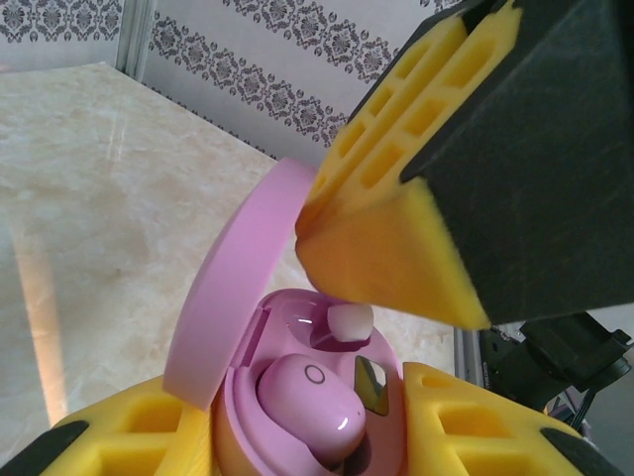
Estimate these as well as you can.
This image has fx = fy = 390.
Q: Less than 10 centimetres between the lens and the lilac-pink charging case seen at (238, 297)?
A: yes
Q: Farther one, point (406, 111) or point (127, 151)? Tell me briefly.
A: Of the pair point (406, 111) and point (127, 151), the one farther out is point (127, 151).
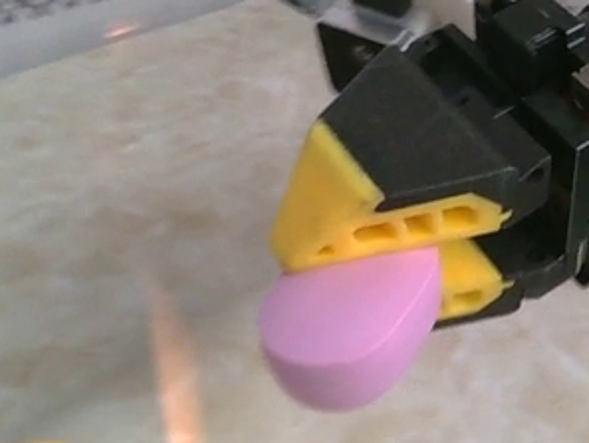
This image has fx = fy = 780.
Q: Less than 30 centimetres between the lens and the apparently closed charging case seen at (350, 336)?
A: yes
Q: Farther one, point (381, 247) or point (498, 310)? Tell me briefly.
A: Of the pair point (381, 247) and point (498, 310), the one farther out is point (498, 310).
